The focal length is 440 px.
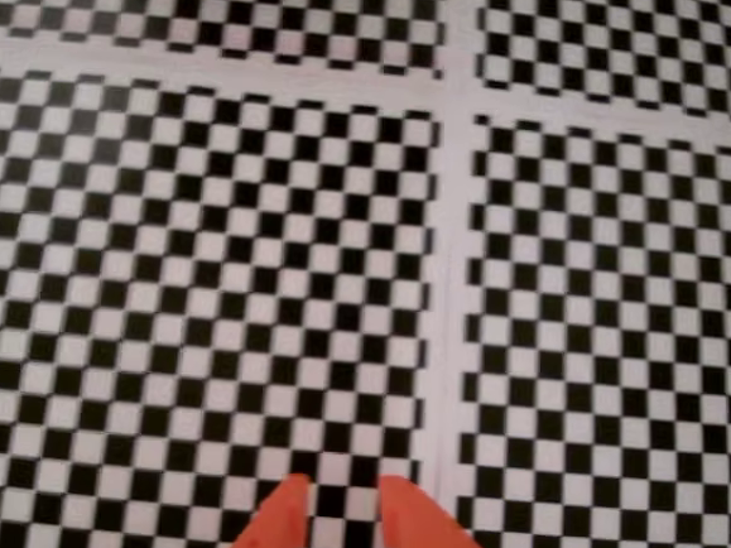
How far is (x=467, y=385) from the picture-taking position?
0.347ft

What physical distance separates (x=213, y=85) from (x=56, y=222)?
0.160ft

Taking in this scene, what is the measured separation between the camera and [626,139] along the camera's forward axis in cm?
11.7

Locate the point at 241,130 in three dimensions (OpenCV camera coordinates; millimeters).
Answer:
(-30, -35, 107)

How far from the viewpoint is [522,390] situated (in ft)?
0.351

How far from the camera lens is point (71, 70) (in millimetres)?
103

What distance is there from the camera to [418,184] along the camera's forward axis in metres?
0.110

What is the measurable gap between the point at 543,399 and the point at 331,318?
0.055 meters

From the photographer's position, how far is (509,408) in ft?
0.348

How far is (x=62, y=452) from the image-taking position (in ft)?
0.311

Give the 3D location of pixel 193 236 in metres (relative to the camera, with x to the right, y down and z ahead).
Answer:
(-0.040, -0.009, 0.103)

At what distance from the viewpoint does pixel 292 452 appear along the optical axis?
100 mm

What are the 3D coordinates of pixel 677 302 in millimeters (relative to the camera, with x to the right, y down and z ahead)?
(80, 7, 113)

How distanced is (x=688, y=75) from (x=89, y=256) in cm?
16.3

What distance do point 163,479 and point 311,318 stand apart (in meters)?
0.048

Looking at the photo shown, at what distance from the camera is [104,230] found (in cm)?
10.1

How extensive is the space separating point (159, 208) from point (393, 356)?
0.213 feet

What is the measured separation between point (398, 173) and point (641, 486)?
0.097 m
